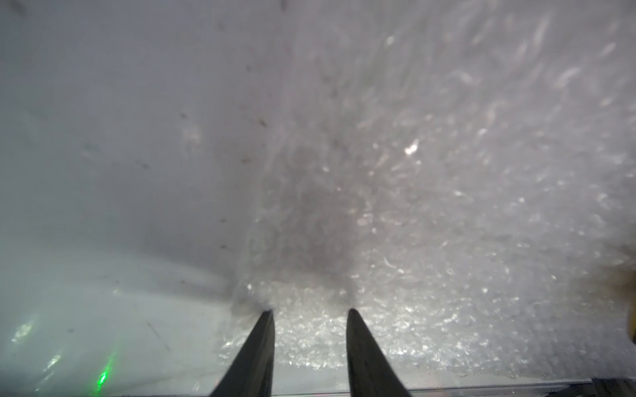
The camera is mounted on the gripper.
Pixel (x=87, y=78) is at a depth of 4.4cm.
The photo places pixel (x=277, y=328) at a depth of 10.9cm.
A string stretched from pixel (x=277, y=328) to pixel (x=276, y=228) would measure 6.4cm.
Seen from the camera, of pixel (x=276, y=228) and pixel (x=193, y=367) the further one is pixel (x=193, y=367).
Pixel (x=249, y=272) appears at a camera distance of 8.2cm.
